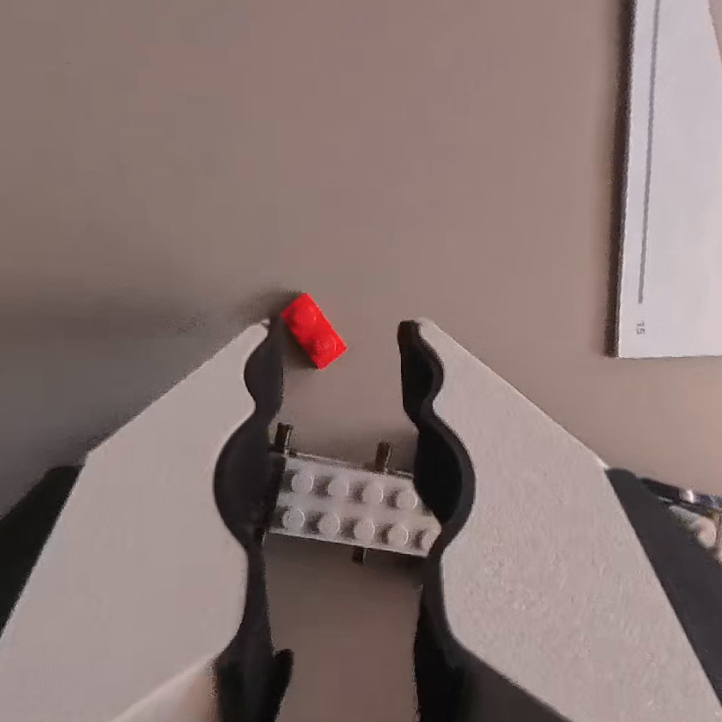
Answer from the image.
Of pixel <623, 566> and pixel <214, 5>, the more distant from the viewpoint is pixel <214, 5>.
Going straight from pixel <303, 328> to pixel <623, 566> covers nine centimetres.
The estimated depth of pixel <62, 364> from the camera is fifteen centimetres.
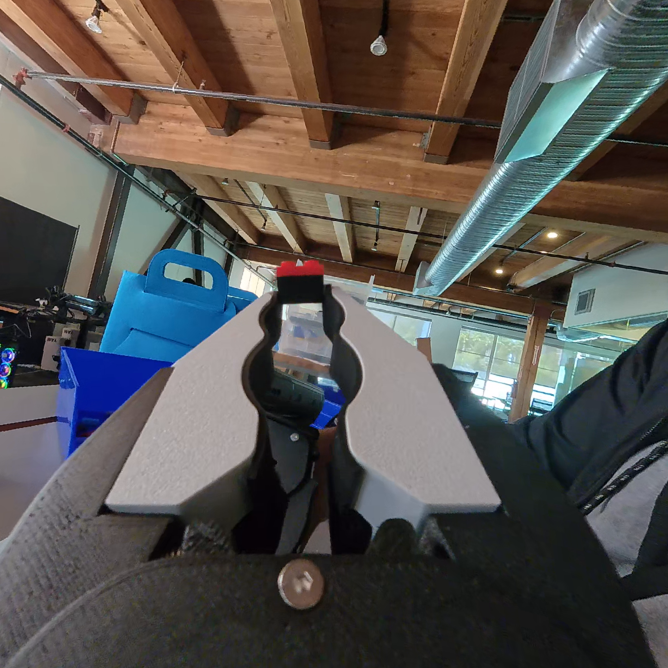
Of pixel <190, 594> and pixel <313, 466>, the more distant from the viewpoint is pixel <313, 466>.
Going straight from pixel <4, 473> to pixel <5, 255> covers four hundred fifty-three centimetres.
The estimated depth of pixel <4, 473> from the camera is thirty-five centimetres.
